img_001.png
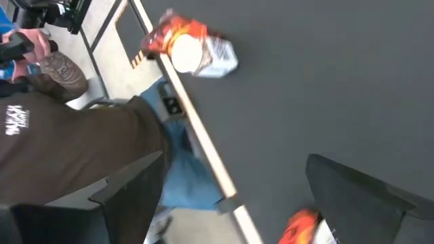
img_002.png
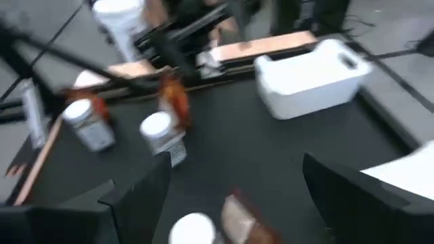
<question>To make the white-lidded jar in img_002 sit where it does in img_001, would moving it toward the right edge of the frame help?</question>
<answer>Yes</answer>
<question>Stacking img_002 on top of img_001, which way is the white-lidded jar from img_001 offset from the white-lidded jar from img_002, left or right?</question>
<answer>Right</answer>
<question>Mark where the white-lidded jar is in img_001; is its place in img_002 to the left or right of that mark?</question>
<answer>Left</answer>
